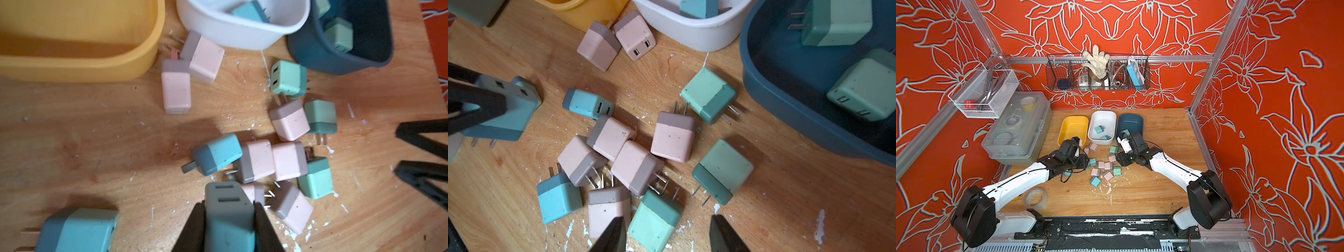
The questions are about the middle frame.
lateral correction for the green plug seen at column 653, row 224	Left.
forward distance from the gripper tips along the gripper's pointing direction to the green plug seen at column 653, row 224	0.05 meters.
